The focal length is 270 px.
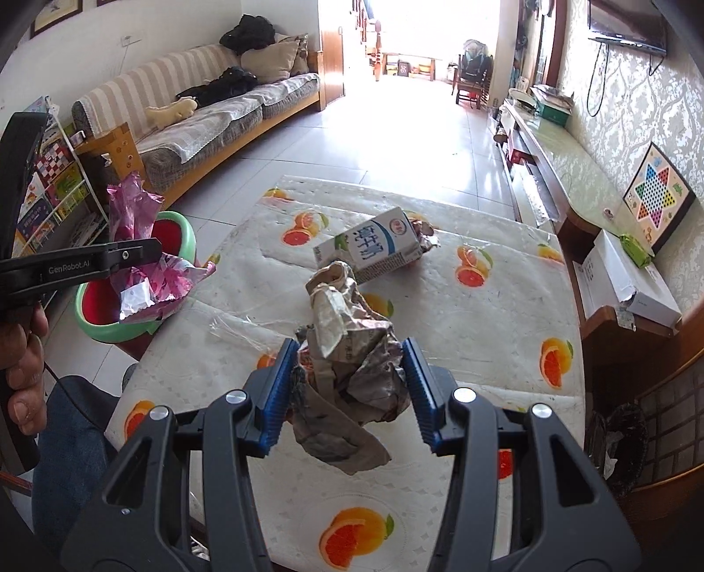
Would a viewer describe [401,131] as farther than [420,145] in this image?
Yes

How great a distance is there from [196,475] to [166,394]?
97mm

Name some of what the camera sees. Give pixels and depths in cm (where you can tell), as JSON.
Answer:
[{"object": "black rubbish bag", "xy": [615, 440]}, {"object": "table", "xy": [484, 309], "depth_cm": 30.0}, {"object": "low cabinet", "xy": [573, 176], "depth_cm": 67.0}]

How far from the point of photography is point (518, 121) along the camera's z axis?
1.092 metres

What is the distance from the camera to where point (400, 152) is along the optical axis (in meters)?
1.532

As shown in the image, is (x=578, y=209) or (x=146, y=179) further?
(x=146, y=179)

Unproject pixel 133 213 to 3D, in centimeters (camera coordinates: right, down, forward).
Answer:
(-15.7, -4.5, 14.6)

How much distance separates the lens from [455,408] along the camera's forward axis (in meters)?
0.069

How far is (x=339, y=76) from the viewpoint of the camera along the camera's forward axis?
7.460 feet

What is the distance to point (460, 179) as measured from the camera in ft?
4.419

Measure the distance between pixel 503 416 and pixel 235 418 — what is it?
81mm

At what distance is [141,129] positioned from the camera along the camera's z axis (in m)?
1.062

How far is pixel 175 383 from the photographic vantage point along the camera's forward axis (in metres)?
0.239

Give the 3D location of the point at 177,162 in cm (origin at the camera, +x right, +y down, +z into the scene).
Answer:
(-75.8, -49.5, 93.2)

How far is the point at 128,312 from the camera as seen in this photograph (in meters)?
0.111

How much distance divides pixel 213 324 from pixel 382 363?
0.855 ft

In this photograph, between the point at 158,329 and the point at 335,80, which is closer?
the point at 158,329
